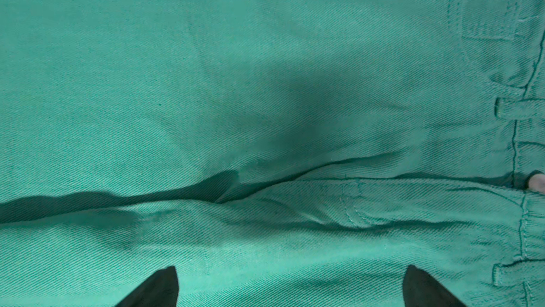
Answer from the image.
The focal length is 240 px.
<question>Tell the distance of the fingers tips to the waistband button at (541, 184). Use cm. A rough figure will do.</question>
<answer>20 cm.</answer>
